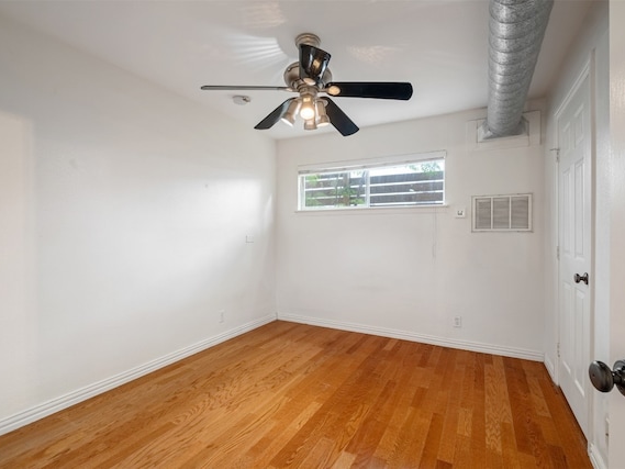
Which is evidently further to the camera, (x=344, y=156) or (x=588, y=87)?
(x=344, y=156)

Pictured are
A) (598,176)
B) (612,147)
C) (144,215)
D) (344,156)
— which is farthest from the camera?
(344,156)

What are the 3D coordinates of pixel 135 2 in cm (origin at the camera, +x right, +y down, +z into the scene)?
(-102, -134, 179)

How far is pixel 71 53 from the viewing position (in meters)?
2.23

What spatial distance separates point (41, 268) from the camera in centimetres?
210

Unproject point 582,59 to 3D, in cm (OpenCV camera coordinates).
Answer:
(162, -105, 175)

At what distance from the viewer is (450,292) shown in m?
3.18

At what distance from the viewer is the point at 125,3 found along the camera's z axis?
1799mm

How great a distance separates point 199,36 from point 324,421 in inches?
106

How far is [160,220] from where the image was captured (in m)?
2.82

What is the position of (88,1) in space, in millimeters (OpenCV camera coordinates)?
(-1284, -1341, 1793)

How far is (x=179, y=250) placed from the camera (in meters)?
2.98

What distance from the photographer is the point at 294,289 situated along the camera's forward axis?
416 centimetres

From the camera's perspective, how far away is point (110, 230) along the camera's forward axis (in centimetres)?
246

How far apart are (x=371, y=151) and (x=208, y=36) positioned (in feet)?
7.02

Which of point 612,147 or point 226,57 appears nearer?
point 612,147

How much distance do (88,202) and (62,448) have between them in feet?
5.19

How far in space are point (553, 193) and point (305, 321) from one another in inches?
120

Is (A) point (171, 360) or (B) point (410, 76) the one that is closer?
(B) point (410, 76)

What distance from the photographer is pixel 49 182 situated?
7.00 feet

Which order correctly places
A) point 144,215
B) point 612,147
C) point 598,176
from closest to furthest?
point 612,147
point 598,176
point 144,215

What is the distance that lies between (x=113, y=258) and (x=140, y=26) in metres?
1.68

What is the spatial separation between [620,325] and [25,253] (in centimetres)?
287
